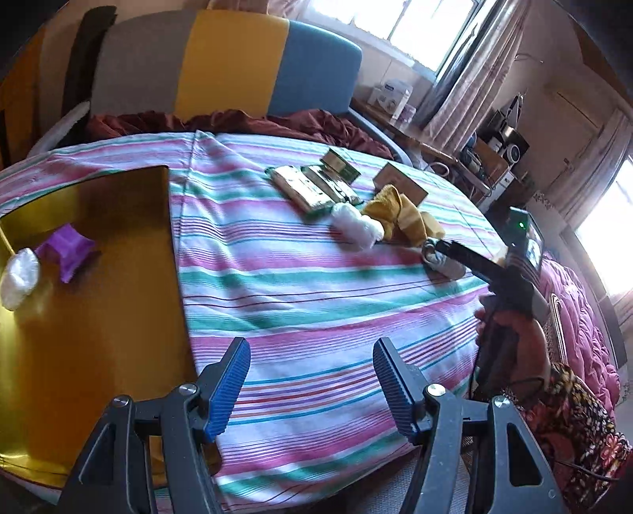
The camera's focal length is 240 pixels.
In camera coordinates, the point at [310, 115] has a depth of 59.6 centimeters.
The estimated depth of the point at [387, 198] from the camera is 31.0 centimeters.
From the viewpoint, the point at [416, 167] is farther than the point at [292, 326] by approximately 88.1 centimeters.
The camera sees the point at [367, 438] at a depth of 16.8 centimeters.
Along the camera's viewing axis, the point at [488, 387] is 19.8 centimeters out.
The distance between the camera and the point at [459, 289] comes out to 34.7 centimeters.
